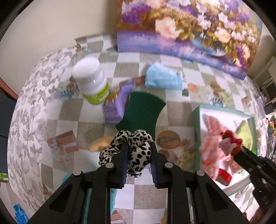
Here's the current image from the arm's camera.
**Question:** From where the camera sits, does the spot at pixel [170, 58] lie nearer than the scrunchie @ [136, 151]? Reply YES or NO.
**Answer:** NO

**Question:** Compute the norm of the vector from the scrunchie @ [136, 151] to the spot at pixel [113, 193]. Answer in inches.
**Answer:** 3.8

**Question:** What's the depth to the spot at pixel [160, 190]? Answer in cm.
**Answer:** 17.3

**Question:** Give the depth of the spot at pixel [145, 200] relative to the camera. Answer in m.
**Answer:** 0.166

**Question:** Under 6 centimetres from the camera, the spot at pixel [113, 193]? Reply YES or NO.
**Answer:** NO

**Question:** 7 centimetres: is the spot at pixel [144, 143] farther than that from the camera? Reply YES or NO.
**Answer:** YES

